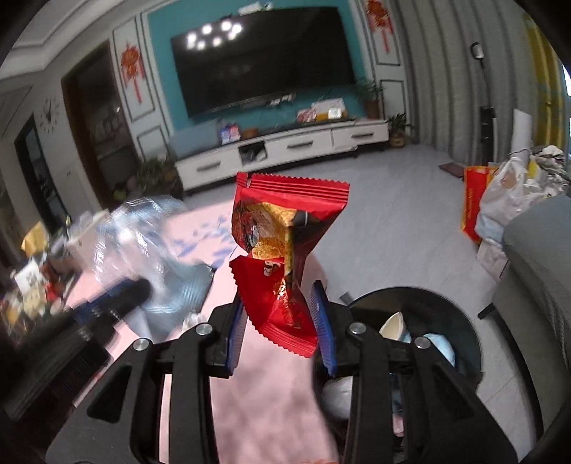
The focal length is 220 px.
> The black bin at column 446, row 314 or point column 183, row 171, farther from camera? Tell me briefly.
Point column 183, row 171 is further.
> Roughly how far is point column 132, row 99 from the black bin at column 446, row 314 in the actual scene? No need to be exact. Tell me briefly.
Roughly 2.7 m.
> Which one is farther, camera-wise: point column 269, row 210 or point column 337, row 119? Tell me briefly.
Point column 337, row 119 is more distant.
